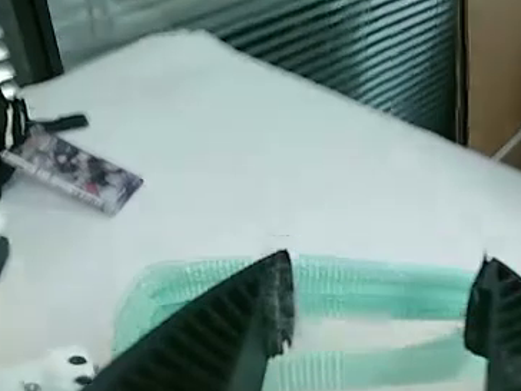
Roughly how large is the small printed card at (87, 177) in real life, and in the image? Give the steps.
Physical span ≈ 9.5 cm
Edge pixels: (20, 144), (129, 198)
Apparent span = sqrt((129 - 20)^2 + (198 - 144)^2) = 122 px
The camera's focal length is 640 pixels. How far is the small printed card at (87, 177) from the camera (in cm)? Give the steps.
Depth = focal length * physical span / apparent span = 640 * 9.5 / 122 = 49.8 cm
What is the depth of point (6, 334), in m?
0.410
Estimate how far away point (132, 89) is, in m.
0.672
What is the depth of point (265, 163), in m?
0.563
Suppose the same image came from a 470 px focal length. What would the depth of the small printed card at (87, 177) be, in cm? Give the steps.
Depth = focal length * physical span / apparent span = 470 * 9.5 / 122 = 36.6 cm
